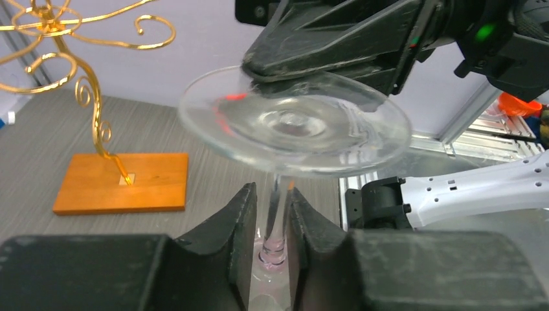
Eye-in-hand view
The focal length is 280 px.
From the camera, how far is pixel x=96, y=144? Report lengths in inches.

15.3

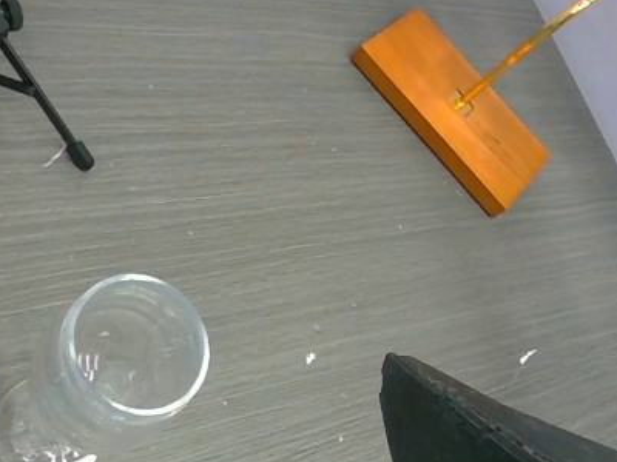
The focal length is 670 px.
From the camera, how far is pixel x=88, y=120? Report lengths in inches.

19.5

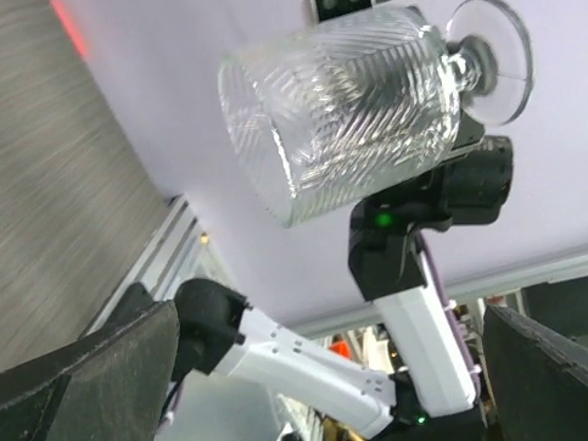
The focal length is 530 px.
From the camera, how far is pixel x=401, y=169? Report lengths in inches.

7.6

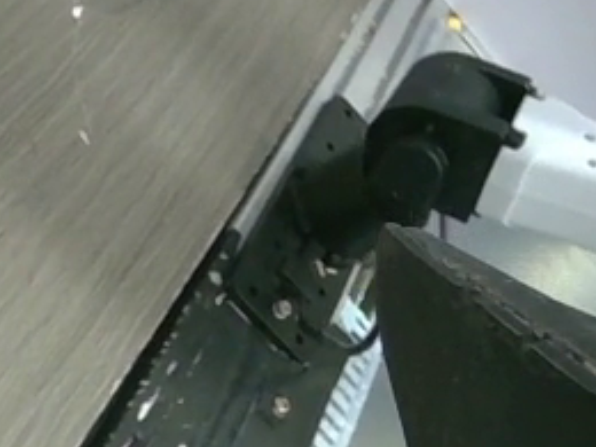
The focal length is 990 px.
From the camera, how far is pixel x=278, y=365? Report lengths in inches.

22.8

